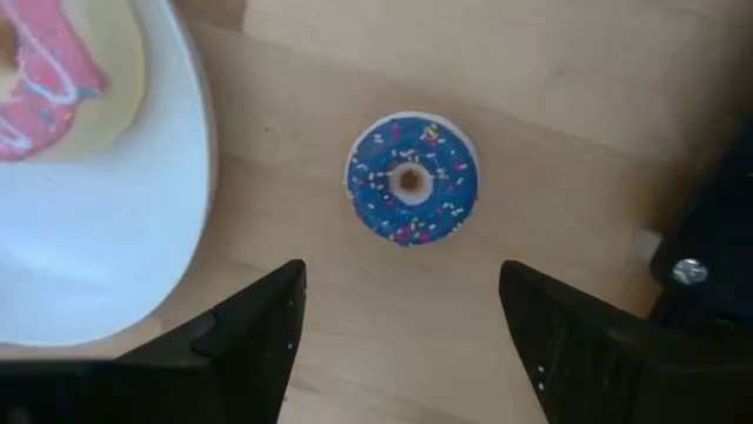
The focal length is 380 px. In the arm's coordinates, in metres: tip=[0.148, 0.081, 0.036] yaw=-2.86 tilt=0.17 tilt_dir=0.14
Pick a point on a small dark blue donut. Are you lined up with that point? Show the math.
Small dark blue donut: at (411, 178)
Going straight down, the gripper lands at: (420, 232)
Gap right in the image: about -0.004 m
Gap up in the image: about 0.019 m
Image right, in the arm's axes = (cos(yaw), sin(yaw)) = (cos(-2.86), sin(-2.86)) = (-0.961, -0.278)
Image up, in the arm's axes = (-sin(yaw), cos(yaw)) = (0.278, -0.961)
Move = gap right * image right + gap up * image up = -0.004 * (-0.961, -0.278) + 0.019 * (0.278, -0.961) = (0.009, -0.017) m
Target = tip + move = (0.148, 0.081) + (0.009, -0.017) = (0.157, 0.064) m
Length of the move = sqrt(0.009^2 + (-0.017)^2) = 0.019 m
Lined up (within 0.02 m)? 0.019 < 0.02, so yes
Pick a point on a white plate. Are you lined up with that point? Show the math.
White plate: at (106, 236)
Going straight down, the gripper lands at: (420, 232)
Gap right in the image: about -0.143 m
Gap up in the image: about -0.014 m
Image right, in the arm's axes = (cos(yaw), sin(yaw)) = (cos(-2.86), sin(-2.86)) = (-0.961, -0.278)
Image up, in the arm's axes = (-sin(yaw), cos(yaw)) = (0.278, -0.961)
Move = gap right * image right + gap up * image up = -0.143 * (-0.961, -0.278) + (-0.014) * (0.278, -0.961) = (0.134, 0.053) m
Target = tip + move = (0.148, 0.081) + (0.134, 0.053) = (0.282, 0.134) m
Length of the move = sqrt(0.134^2 + 0.053^2) = 0.144 m
Lined up (within 0.02 m)? 0.144 >= 0.02, so no
